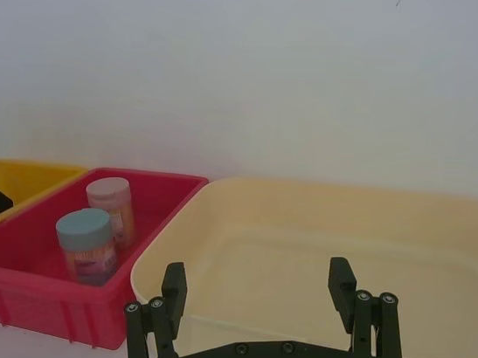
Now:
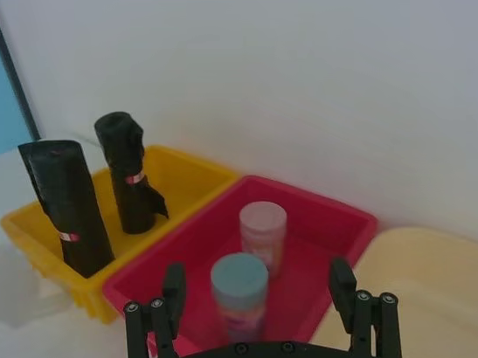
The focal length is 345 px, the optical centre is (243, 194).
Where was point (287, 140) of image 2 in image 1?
[126, 129]
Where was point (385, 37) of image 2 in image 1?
[181, 33]
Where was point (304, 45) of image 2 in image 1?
[124, 45]
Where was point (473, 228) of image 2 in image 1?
[273, 170]
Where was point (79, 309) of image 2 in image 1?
out of view
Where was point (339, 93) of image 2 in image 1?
[158, 81]
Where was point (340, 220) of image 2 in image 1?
[180, 187]
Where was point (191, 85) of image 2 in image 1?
[30, 93]
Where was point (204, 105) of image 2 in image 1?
[45, 111]
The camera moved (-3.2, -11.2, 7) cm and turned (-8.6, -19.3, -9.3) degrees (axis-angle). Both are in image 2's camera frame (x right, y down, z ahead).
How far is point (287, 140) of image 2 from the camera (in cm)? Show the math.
Same point in image 1: (126, 129)
Lens distortion: small
Without the rotation = (126, 129) rotated by (8.6, 19.3, 9.3) degrees = (260, 69)
Parallax in y = 69 − 140 = -71 px
Pixels from centre = 69 − 194 = -125 px
Depth = (focal length × move down − pixels from centre × move ahead) ÷ parallax = (345 × (-11.2) − (-125) × 7) ÷ (-71) = (-3864 − (-875)) ÷ (-71) = -2989 ÷ (-71) = 42.1 cm
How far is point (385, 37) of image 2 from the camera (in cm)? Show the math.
Same point in image 1: (181, 33)
Lens distortion: small
Without the rotation = (181, 33) rotated by (8.6, 19.3, 9.3) degrees = (332, -37)
Parallax in y = -37 − 37 = -74 px
Pixels from centre = -37 − 194 = -231 px
Depth = (focal length × move down − pixels from centre × move ahead) ÷ parallax = (345 × (-11.2) − (-231) × 7) ÷ (-74) = (-3864 − (-1617)) ÷ (-74) = -2247 ÷ (-74) = 30.4 cm
